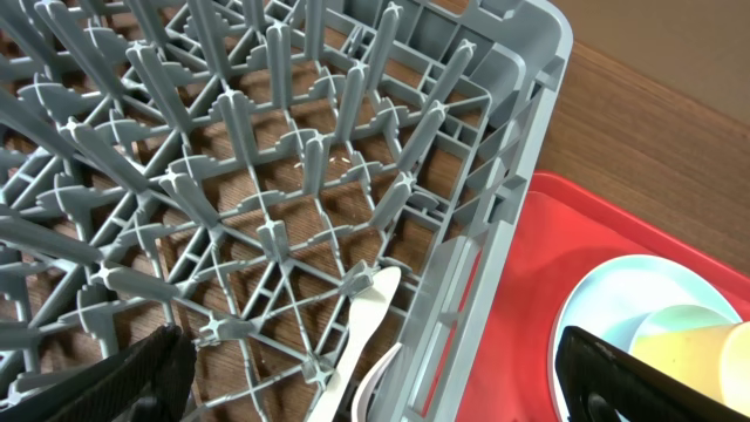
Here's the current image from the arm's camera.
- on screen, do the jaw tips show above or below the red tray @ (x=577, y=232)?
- The jaw tips appear below the red tray @ (x=577, y=232) in the photo.
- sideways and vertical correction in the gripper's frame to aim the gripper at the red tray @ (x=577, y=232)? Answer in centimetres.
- The gripper should go 17.3 cm right and 8.7 cm down.
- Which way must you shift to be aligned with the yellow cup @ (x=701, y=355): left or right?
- For the yellow cup @ (x=701, y=355), it's right.
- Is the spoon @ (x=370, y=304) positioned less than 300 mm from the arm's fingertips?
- Yes.
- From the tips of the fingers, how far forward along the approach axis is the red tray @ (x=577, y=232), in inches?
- About 8.4 in.
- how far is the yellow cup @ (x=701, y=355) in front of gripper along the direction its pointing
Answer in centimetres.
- Something like 9.1 cm.
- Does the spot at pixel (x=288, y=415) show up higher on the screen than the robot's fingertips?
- No.
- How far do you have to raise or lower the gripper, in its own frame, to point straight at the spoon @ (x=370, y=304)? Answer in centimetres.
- For the arm to point straight at the spoon @ (x=370, y=304), its up/down shift in the gripper's frame is 8.3 cm down.
